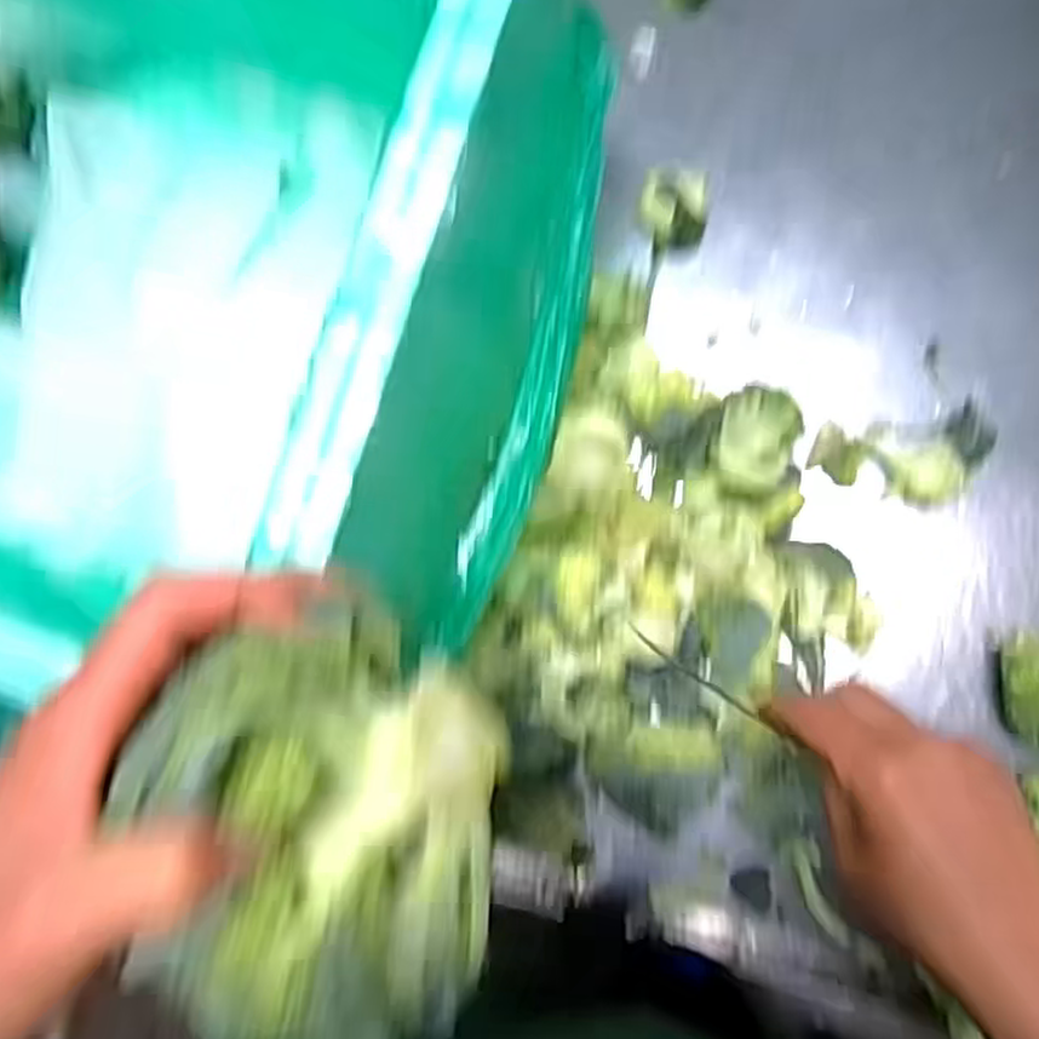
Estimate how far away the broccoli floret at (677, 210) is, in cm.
60.5
